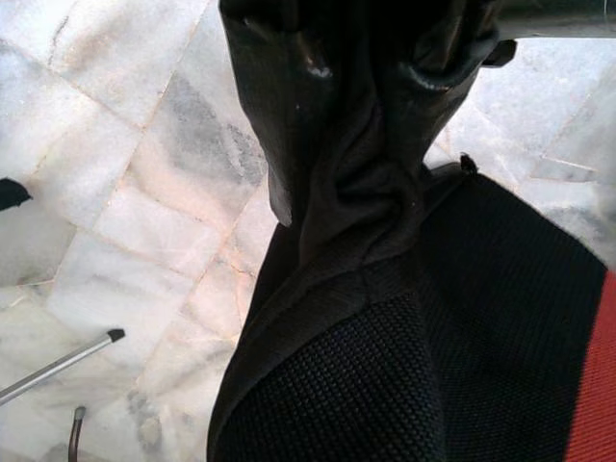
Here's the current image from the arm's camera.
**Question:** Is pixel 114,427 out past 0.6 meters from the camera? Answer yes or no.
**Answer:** yes

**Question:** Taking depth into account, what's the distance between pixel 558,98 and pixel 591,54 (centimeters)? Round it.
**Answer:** The distance separating pixel 558,98 and pixel 591,54 is roughly 9 centimeters.

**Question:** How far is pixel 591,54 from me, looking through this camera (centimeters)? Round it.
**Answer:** The range from the camera to pixel 591,54 is 70 centimeters.

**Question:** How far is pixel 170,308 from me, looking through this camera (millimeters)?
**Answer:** From the viewpoint of this photo, pixel 170,308 is 917 millimeters away.

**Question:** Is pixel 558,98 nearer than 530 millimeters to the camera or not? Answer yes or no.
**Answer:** no

